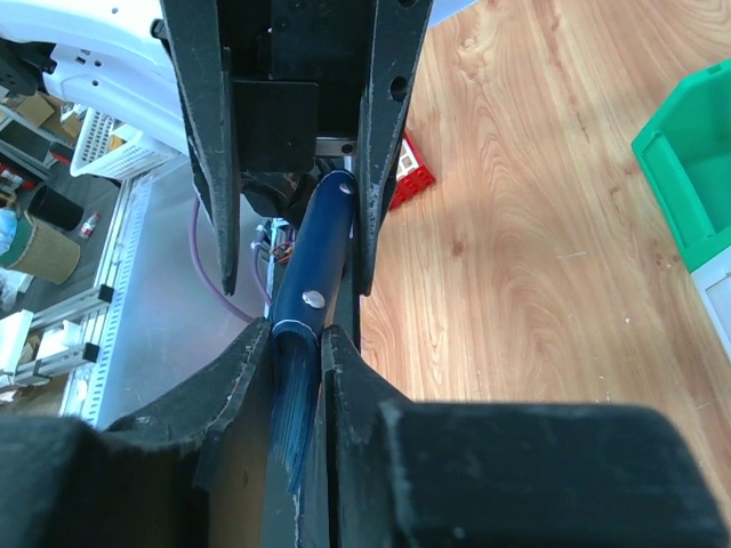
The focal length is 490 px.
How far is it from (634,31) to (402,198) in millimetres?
268

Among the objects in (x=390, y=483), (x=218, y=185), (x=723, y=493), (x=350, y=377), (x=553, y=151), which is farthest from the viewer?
(x=553, y=151)

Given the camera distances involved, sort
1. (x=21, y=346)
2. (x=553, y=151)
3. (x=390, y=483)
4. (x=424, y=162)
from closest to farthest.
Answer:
1. (x=390, y=483)
2. (x=553, y=151)
3. (x=424, y=162)
4. (x=21, y=346)

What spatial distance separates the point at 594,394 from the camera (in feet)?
1.243

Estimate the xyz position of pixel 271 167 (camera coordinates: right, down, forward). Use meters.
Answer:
(-0.045, -0.051, 0.231)

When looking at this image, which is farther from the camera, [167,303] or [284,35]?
[167,303]

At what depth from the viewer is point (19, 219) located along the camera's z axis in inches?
108.21

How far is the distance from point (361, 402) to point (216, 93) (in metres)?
0.139

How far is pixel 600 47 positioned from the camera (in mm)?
503

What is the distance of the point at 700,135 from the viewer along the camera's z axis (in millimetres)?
388

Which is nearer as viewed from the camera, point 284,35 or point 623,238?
point 284,35

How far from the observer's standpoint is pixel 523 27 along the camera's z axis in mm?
569

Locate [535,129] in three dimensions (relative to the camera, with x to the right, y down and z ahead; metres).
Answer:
(0.167, -0.144, 0.504)

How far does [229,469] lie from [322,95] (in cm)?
18.2

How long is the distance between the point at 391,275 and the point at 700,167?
277 millimetres

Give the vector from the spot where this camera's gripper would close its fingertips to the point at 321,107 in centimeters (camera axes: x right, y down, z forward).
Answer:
(0.1, -9.2, 7.2)

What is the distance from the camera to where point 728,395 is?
1.112 ft

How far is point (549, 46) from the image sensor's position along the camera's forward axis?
53.7 cm

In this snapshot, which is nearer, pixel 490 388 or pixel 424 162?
pixel 490 388

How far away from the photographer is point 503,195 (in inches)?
19.39

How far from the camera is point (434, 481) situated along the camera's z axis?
0.104 ft

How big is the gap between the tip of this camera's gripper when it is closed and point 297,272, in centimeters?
1.8

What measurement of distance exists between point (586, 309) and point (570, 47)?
289mm

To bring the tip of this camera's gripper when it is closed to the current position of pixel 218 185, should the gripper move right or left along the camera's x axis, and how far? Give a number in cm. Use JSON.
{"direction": "left", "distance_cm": 3.5}

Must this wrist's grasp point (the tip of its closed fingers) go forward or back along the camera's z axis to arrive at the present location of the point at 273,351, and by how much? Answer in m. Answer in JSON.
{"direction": "back", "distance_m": 0.020}

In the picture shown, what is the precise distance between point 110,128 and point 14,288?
277.3 cm

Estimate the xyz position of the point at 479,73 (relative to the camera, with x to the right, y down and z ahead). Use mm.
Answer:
(130, -231, 577)
